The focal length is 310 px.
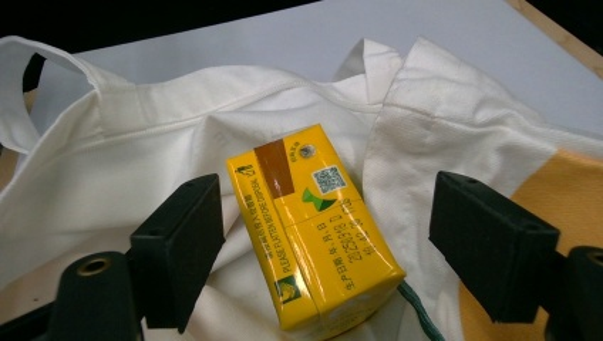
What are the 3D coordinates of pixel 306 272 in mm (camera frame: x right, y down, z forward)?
(2, 31, 93)

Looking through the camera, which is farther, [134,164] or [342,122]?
[134,164]

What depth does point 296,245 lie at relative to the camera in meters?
0.097

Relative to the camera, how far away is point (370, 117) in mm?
188

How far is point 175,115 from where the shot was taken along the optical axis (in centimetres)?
19.7

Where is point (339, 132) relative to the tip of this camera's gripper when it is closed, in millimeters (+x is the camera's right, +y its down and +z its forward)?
(10, -25, 41)

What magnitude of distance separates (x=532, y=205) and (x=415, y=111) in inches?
2.42

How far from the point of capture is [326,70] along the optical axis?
29.7cm

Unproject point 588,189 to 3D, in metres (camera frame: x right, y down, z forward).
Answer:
(0.108, 0.007, 0.115)

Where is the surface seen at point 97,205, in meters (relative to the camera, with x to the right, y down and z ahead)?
(-0.113, 0.019, 0.170)

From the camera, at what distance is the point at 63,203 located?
0.164 meters

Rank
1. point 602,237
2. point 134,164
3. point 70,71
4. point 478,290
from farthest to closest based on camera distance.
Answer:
point 70,71, point 134,164, point 602,237, point 478,290

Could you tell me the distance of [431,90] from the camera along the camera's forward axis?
0.415ft

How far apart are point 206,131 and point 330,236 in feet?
0.358

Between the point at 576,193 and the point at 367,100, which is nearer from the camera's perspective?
the point at 576,193

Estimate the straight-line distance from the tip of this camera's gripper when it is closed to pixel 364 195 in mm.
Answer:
33

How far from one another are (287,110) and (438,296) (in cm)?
11.5

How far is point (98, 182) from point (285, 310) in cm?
14.0

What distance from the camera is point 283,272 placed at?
9.4cm

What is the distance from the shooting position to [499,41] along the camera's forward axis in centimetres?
30.3

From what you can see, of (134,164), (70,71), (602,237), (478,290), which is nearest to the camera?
(478,290)

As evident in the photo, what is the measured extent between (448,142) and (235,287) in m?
0.145

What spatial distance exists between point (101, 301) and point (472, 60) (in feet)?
1.102

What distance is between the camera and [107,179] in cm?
17.4

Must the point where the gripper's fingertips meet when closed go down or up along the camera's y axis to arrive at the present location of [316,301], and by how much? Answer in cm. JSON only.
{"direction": "down", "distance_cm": 3.1}

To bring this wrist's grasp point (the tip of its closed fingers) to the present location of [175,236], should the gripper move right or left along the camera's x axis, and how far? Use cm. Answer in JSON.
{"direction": "left", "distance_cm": 3.5}

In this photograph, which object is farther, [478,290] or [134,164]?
[134,164]
